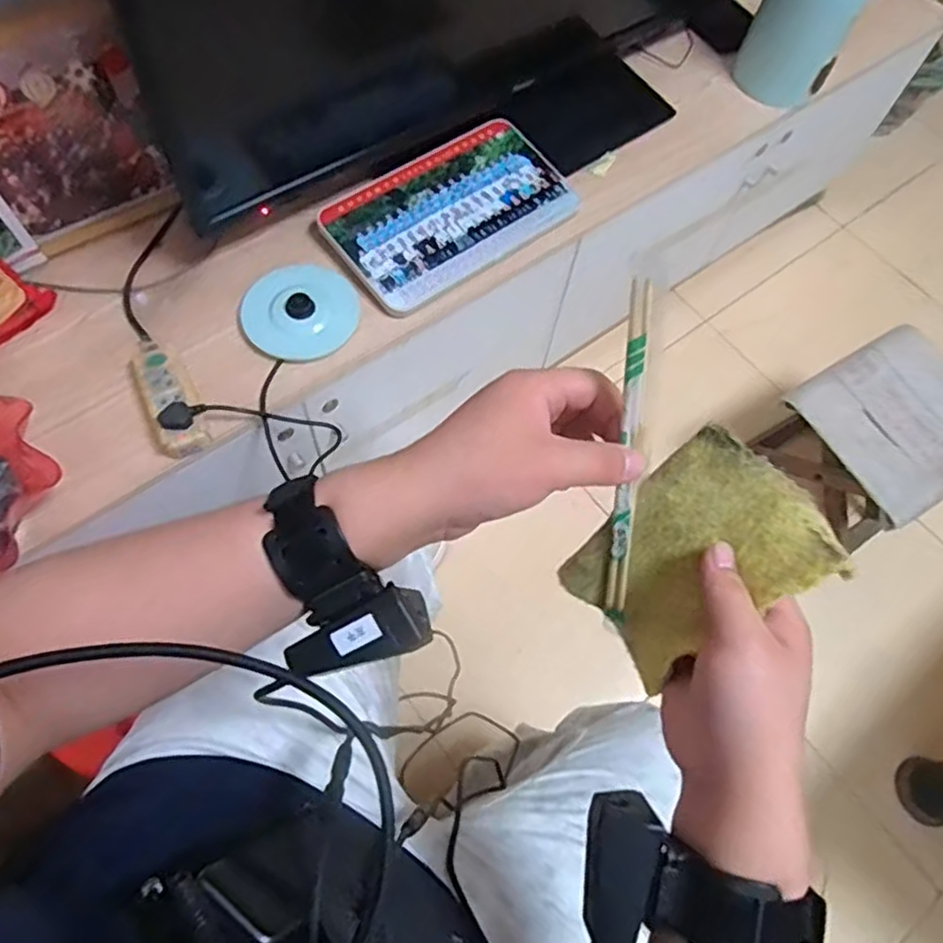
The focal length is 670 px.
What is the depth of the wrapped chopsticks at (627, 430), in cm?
35.8
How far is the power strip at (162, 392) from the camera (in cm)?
82.2
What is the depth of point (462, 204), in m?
0.967
